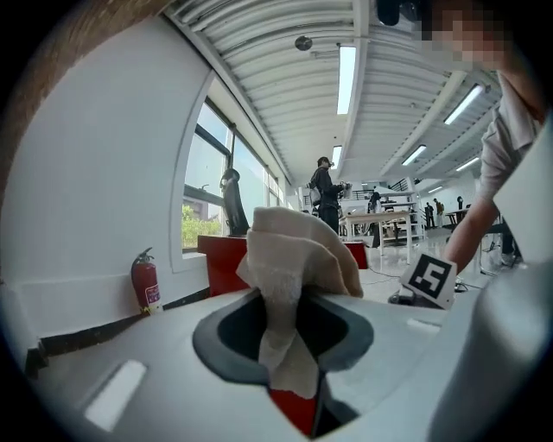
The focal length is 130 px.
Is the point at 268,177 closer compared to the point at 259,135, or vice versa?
the point at 259,135

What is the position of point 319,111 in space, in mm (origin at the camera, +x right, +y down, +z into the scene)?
(820, -2220, 2067)

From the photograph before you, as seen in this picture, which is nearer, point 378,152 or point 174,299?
point 174,299

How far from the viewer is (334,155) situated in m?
3.08

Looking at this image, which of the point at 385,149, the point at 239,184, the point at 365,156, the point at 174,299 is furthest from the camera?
the point at 365,156

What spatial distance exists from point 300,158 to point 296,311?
172.16 inches

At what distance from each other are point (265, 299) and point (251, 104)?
2.87 metres

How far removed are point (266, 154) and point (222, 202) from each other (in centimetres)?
205.0

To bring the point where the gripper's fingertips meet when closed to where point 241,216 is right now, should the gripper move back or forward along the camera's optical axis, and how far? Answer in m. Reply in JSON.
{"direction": "forward", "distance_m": 0.901}

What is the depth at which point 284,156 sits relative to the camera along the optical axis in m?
3.75

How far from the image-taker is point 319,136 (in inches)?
111.16

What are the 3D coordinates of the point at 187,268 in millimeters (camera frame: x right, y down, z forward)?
(-700, 351, 868)

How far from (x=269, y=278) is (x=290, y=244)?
0.083 ft

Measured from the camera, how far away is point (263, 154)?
10.138 feet

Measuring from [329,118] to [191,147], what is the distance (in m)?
2.67

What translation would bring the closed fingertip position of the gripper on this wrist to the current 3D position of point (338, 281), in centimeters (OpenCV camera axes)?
(3.4, -1.2, -2.7)

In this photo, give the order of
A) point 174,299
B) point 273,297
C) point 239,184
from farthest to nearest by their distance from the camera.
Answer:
1. point 239,184
2. point 174,299
3. point 273,297

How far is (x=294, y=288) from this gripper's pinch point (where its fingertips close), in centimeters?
3.6

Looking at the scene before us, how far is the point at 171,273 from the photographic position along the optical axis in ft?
2.40

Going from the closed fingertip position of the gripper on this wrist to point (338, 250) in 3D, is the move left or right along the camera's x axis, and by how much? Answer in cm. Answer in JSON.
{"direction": "right", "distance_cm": 3.9}

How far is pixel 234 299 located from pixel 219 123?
2.55 metres

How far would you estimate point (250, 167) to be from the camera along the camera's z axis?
8.882ft

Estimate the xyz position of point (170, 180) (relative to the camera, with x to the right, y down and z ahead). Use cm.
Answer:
(-80.0, -31.5, 78.7)

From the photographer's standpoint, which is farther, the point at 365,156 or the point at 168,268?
the point at 365,156

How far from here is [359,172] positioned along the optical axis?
14.730 feet

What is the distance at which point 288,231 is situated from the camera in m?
0.09

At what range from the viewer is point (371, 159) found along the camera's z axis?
357.6 cm
